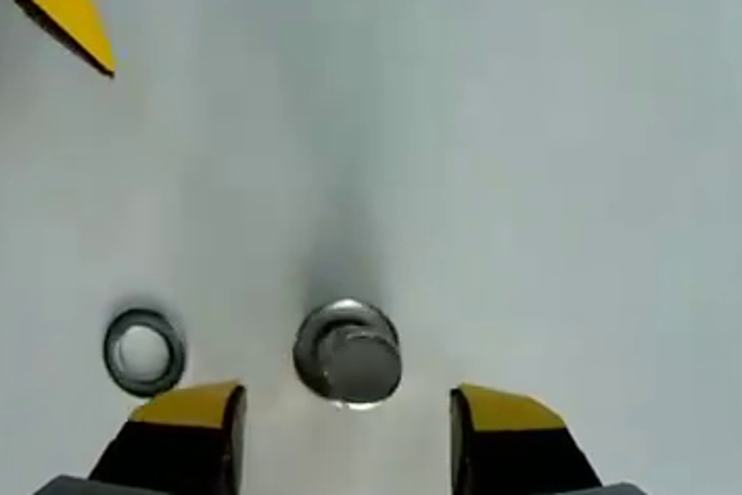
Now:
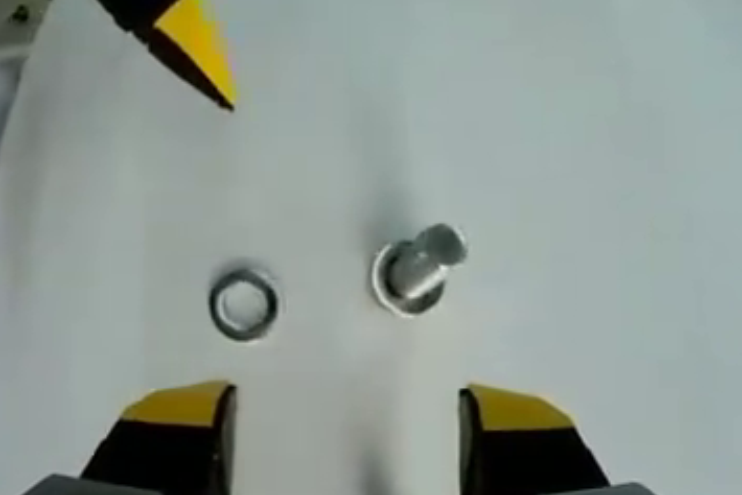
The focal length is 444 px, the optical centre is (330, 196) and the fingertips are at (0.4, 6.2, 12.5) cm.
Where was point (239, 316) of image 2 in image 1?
[136, 371]
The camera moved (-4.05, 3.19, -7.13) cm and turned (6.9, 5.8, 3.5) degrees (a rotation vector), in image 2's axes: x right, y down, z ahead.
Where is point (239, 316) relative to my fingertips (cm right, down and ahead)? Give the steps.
Same point in image 1: (136, 371)
Lens distortion: too large to triangulate
Estimated depth ≈ 20.5 cm
Right of the camera ≈ -4.4 cm
Down from the camera ≈ 5.8 cm
From the fingertips = (right, down, depth) - fingertips = (-4.4, 5.8, 20.5) - (0.4, 6.2, 12.5) = (-4.8, -0.4, 8.0) cm
If I closed now, would that point be between the fingertips? no
